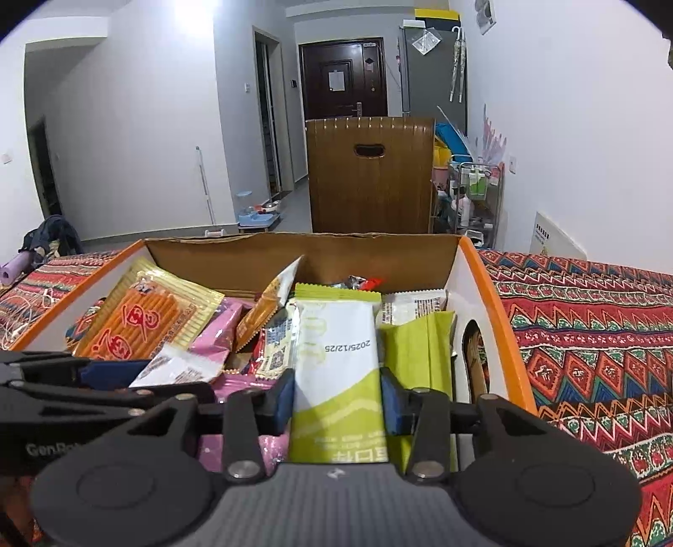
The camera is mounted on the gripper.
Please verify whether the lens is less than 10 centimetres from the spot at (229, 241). No.
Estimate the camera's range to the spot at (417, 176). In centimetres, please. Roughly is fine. 82 centimetres.
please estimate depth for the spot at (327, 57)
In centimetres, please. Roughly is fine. 326 centimetres.
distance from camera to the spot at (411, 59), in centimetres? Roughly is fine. 191 centimetres.
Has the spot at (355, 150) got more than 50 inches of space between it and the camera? No.
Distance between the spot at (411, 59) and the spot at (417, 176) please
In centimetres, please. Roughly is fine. 197 centimetres.
